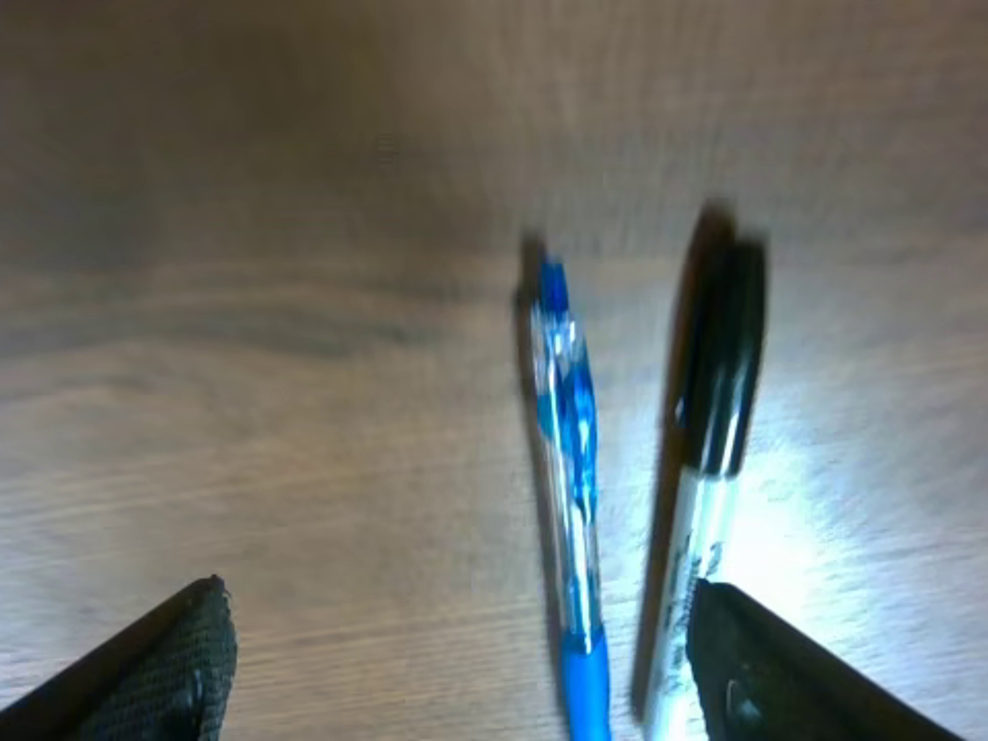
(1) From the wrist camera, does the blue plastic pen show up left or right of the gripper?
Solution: Right
